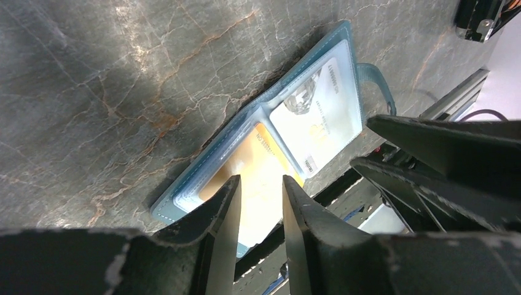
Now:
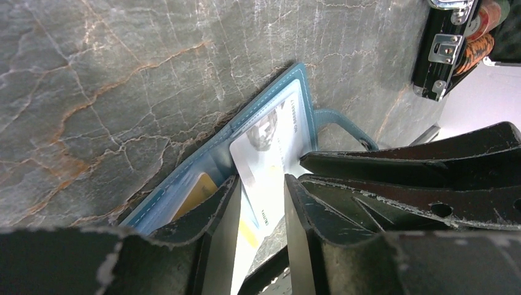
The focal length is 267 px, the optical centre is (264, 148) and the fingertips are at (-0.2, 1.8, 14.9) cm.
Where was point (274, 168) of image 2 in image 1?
[315, 127]
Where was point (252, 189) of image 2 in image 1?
[293, 144]
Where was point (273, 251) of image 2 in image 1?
[313, 192]
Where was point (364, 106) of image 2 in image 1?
[400, 54]
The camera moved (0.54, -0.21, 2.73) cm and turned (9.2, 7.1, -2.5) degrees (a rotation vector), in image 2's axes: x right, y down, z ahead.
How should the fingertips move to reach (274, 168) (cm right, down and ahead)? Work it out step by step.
In image 1: (315, 127)
Lens distortion: small
Corrected for the turn = (315, 127) rotated by (-9.2, -7.1, 2.5) degrees = (281, 171)
Shift in x = 281 - 274 = 7 px, too small to triangulate
Depth by eye ≈ 16.5 cm
Right of the camera = (x - centre x) · depth / focal length = (274 - 264) · 16.5 / 267 = 0.6 cm
Down from the camera = (y - centre y) · depth / focal length = (168 - 148) · 16.5 / 267 = 1.2 cm
From the fingertips = (right, down, depth) - fingertips = (0.6, 1.2, 16.5) - (-0.2, 1.8, 14.9) = (0.8, -0.6, 1.6) cm
Between the fingers? maybe
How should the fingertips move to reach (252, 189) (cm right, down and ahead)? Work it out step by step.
In image 1: (293, 144)
Lens distortion: small
Corrected for the turn = (293, 144) rotated by (-9.2, -7.1, 2.5) degrees = (259, 188)
Shift in x = 259 - 252 = 7 px, too small to triangulate
Depth by eye ≈ 15.5 cm
Right of the camera = (x - centre x) · depth / focal length = (252 - 264) · 15.5 / 267 = -0.7 cm
Down from the camera = (y - centre y) · depth / focal length = (189 - 148) · 15.5 / 267 = 2.4 cm
From the fingertips = (right, down, depth) - fingertips = (-0.7, 2.4, 15.5) - (-0.2, 1.8, 14.9) = (-0.5, 0.6, 0.6) cm
Between the fingers? yes
